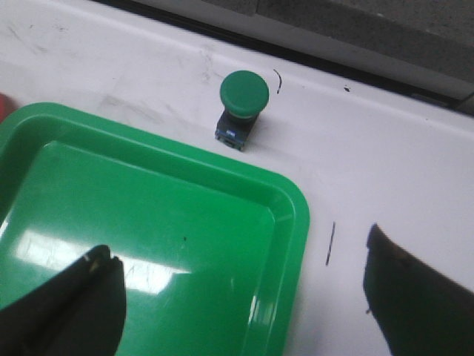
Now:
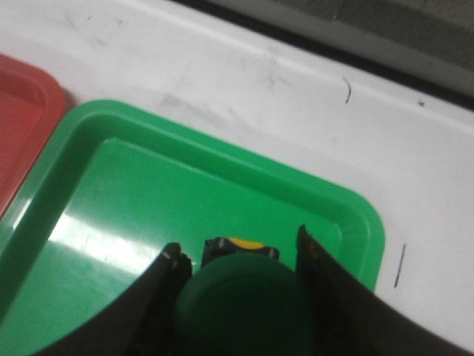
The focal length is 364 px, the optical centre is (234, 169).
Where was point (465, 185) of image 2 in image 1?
[392, 164]
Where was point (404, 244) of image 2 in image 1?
[334, 222]
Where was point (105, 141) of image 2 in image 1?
[45, 144]
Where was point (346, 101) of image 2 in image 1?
[278, 92]
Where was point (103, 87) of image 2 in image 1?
[42, 93]
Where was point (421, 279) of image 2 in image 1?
[352, 253]
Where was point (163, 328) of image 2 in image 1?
on the gripper
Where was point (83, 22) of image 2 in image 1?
[22, 32]
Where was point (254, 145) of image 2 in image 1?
[191, 139]
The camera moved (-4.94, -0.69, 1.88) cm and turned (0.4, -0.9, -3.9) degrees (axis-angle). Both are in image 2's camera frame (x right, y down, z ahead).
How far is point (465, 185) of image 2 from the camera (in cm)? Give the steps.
In image 1: (392, 164)
Lens distortion: small
Without the rotation = (392, 164) rotated by (-0.4, 0.9, 3.9) degrees = (399, 178)
Disparity in x = 399 - 465 = -66 px
Pixels from centre = 399 - 234 = 165 px
Depth = (focal length * move right - pixels from centre * move ahead) / disparity = (364 * (-4.94) - 165 * 1.88) / (-66) = (-1798.16 - 310.2) / (-66) = -2108.36 / (-66) = 31.9 cm
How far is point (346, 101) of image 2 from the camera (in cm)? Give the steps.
In image 1: (278, 92)
Lens distortion: small
Without the rotation = (278, 92) rotated by (-0.4, 0.9, 3.9) degrees = (289, 98)
Disparity in x = 289 - 346 = -57 px
Pixels from centre = 289 - 234 = 55 px
Depth = (focal length * move right - pixels from centre * move ahead) / disparity = (364 * (-4.94) - 55 * 1.88) / (-57) = (-1798.16 - 103.4) / (-57) = -1901.56 / (-57) = 33.4 cm
